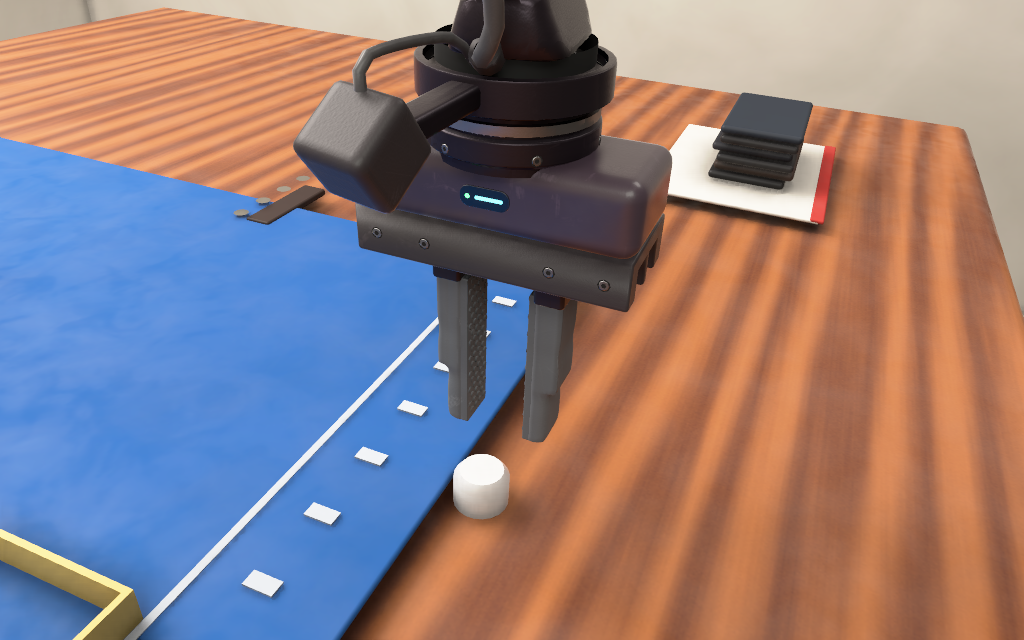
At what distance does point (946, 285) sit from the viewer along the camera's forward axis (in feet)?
1.969

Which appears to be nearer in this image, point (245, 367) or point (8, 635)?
point (8, 635)

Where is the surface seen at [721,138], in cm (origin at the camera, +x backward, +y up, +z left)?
(-71.7, 17.2, -19.8)

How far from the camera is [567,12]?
24.3 centimetres

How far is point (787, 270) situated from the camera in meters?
0.609

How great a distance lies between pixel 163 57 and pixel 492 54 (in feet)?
3.333

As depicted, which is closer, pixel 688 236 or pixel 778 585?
pixel 778 585

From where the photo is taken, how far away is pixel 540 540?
14.26 inches

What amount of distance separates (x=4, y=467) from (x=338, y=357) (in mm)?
176

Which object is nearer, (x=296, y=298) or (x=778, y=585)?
(x=778, y=585)

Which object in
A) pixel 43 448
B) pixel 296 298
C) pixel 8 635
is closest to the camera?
pixel 8 635

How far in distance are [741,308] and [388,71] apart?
2.289ft

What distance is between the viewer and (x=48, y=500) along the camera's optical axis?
353mm

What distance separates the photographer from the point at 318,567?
1.077 ft

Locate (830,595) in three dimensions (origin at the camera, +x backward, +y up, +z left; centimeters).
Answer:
(-34.3, -12.5, -14.4)

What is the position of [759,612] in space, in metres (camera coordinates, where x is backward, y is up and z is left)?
(-0.334, -0.129, -0.109)

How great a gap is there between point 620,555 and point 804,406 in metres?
0.173

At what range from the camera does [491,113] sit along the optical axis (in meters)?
0.237

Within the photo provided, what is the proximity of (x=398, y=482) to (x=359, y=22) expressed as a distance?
2.107 metres

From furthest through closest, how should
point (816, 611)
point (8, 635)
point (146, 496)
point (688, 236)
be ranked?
point (688, 236), point (146, 496), point (816, 611), point (8, 635)

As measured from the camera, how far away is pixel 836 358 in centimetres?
50.5

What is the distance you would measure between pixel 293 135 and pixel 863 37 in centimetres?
145.7

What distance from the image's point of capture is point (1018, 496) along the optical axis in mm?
403
